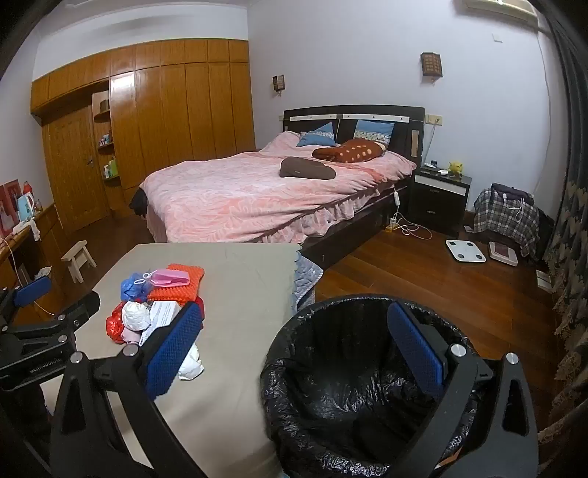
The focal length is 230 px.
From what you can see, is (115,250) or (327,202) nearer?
(327,202)

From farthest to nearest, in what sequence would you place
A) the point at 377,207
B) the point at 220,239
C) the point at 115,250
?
1. the point at 115,250
2. the point at 377,207
3. the point at 220,239

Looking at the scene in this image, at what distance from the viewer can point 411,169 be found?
1737 mm

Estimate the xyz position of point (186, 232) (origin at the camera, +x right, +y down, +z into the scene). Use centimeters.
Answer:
(-39.7, -3.4, 75.7)

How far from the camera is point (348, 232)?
1318 mm

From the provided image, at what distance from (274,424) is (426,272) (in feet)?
4.26

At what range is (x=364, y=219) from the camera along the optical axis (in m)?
1.41

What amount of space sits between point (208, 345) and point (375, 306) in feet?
1.01

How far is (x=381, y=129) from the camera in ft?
5.99

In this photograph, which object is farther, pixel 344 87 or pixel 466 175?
pixel 344 87

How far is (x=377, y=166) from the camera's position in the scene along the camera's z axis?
1.50 m

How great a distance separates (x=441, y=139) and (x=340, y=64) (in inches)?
54.67

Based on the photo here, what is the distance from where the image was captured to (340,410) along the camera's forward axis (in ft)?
1.13

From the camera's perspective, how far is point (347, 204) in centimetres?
126.8

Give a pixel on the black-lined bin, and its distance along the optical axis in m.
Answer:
(331,386), 0.384 m

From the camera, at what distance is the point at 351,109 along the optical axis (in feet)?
6.85

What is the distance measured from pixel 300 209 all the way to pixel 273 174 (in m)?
0.46

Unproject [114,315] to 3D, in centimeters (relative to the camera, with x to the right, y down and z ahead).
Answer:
(-34.6, 14.1, 31.1)
